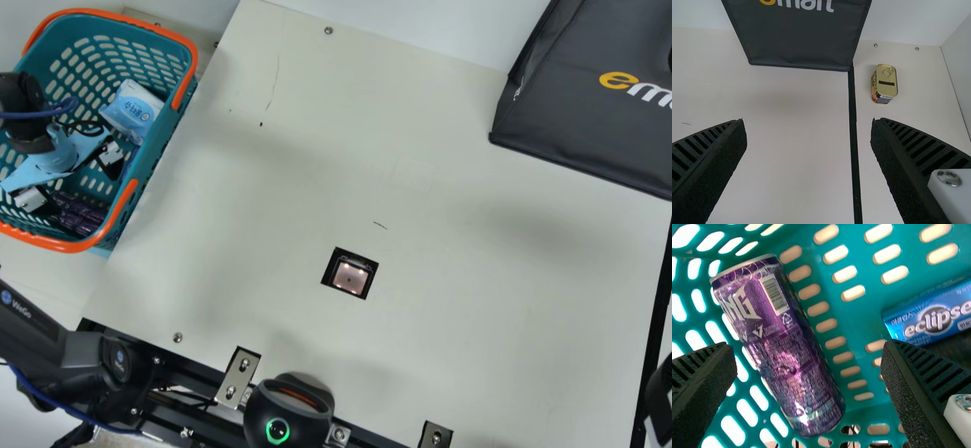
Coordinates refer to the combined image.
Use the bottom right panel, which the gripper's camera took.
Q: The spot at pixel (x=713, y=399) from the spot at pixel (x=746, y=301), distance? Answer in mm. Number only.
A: 67
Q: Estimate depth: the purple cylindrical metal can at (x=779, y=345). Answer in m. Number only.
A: 0.147
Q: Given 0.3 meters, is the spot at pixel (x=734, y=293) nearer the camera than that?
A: yes
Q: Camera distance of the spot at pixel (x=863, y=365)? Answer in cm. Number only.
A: 20.5
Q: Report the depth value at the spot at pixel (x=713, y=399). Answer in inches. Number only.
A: 3.7
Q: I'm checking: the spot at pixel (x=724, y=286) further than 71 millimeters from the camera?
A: yes
